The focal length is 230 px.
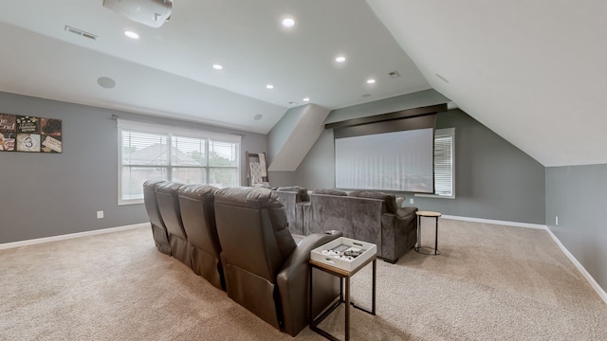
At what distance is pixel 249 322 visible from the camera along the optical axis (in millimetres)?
1813

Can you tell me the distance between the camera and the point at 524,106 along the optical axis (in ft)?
7.70

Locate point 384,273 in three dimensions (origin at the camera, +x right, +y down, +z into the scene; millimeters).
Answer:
(955, 1212, 2684)

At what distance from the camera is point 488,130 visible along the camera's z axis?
4973mm

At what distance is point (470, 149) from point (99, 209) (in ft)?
25.9

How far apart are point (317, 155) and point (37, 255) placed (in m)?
6.45

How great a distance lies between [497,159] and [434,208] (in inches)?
65.9

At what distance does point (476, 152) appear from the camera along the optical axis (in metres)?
5.10

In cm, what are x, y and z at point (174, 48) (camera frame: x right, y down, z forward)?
(-190, -179, 334)

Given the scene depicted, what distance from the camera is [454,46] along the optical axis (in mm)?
2189

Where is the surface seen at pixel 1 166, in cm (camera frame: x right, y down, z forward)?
(-473, -7, 357)

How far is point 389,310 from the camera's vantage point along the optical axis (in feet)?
6.46

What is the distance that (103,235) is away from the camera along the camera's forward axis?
169 inches

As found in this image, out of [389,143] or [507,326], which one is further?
[389,143]

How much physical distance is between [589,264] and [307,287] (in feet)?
10.3

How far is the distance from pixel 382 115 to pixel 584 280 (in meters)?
4.45

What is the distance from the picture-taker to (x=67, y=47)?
3295 millimetres

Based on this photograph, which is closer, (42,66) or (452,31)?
(452,31)

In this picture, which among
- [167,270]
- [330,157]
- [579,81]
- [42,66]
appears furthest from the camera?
[330,157]

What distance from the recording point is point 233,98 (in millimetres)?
5559

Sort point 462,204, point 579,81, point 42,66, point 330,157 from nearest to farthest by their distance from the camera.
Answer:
point 579,81, point 42,66, point 462,204, point 330,157

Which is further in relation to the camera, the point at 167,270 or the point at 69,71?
the point at 69,71

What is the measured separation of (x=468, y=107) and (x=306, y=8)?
354cm
